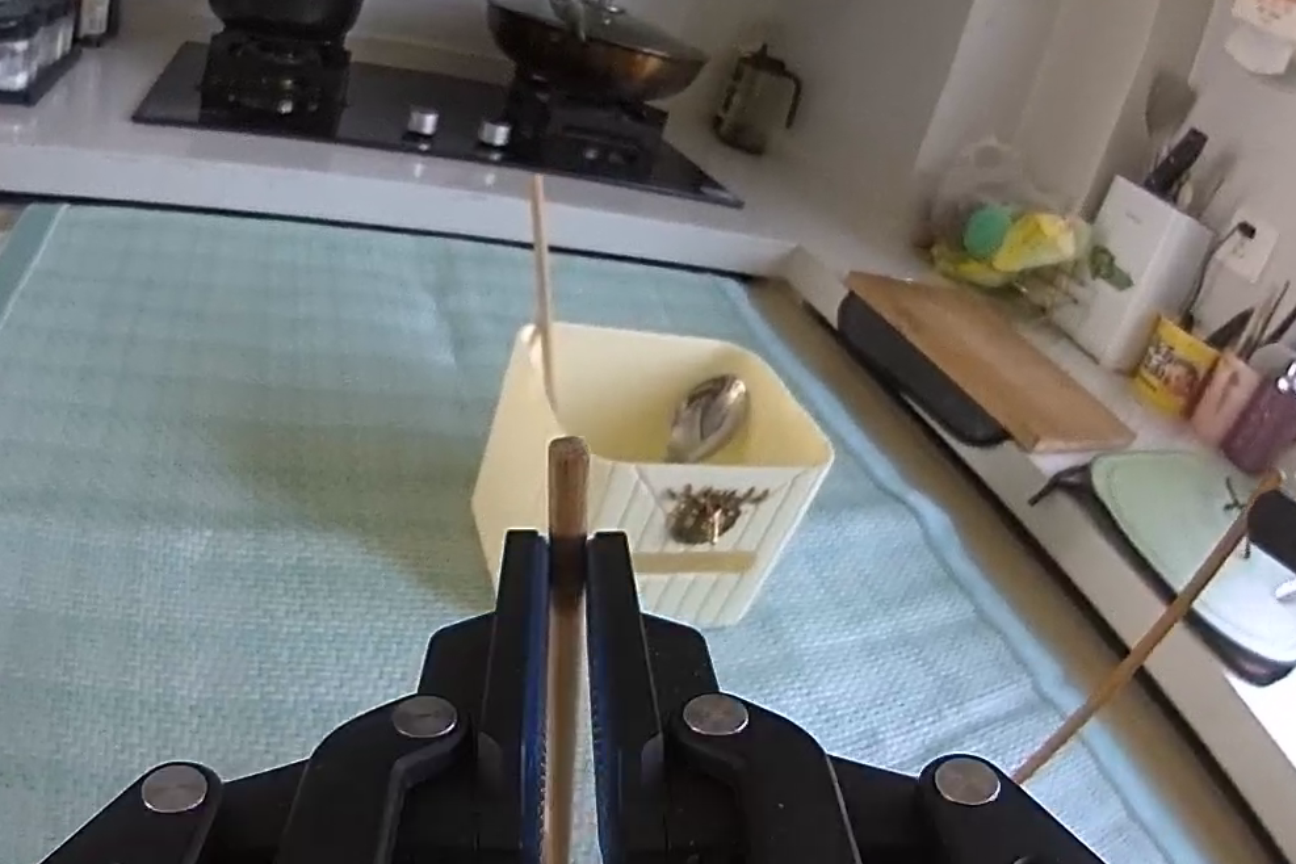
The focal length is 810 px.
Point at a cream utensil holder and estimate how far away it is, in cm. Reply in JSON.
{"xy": [707, 525], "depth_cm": 39.6}
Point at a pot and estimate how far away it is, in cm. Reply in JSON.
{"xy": [598, 51], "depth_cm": 95.3}
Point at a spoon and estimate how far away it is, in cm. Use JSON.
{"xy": [713, 412], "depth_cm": 50.1}
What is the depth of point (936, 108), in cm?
102.8
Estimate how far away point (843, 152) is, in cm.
120.8
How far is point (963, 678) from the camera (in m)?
0.463
